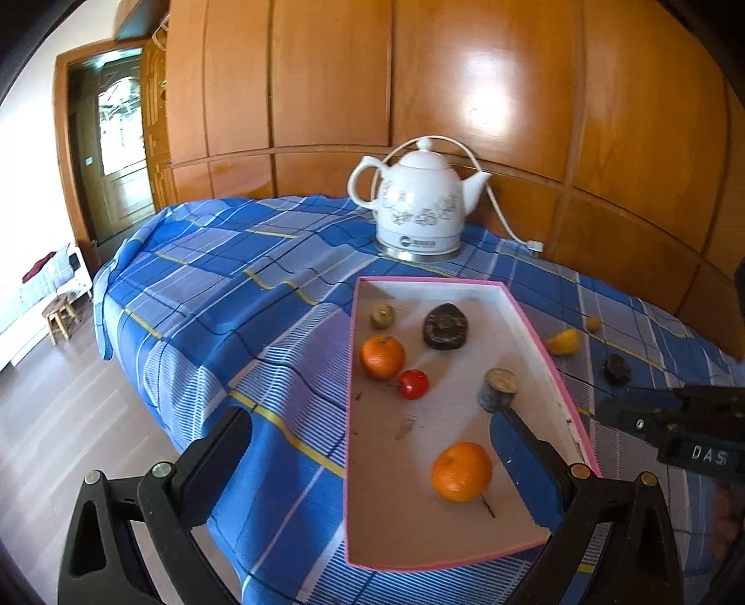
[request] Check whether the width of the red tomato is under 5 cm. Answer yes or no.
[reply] Yes.
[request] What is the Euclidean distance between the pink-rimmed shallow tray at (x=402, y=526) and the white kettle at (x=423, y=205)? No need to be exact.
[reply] Approx. 39 cm.
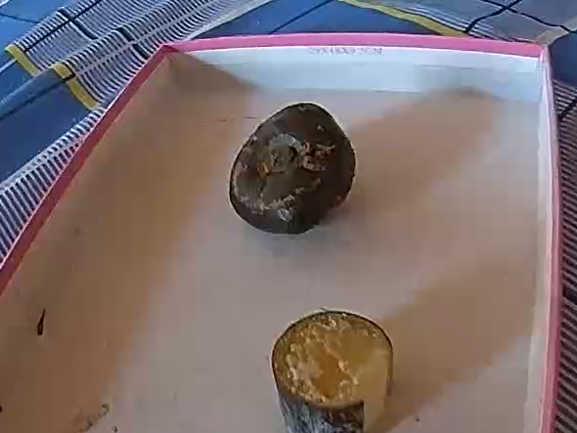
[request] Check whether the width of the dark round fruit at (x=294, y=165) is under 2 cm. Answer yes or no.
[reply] No.
